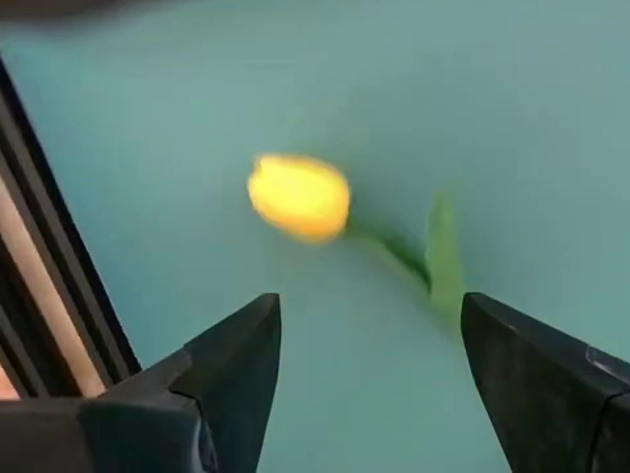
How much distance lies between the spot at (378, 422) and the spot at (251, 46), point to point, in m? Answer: Just about 0.207 meters.
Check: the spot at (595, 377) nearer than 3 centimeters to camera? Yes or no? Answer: No.
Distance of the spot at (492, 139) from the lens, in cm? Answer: Around 19.2 centimeters.
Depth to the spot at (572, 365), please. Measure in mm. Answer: 65 millimeters.
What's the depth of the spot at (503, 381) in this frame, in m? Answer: Looks like 0.083 meters.
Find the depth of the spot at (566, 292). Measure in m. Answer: Close to 0.209 meters.
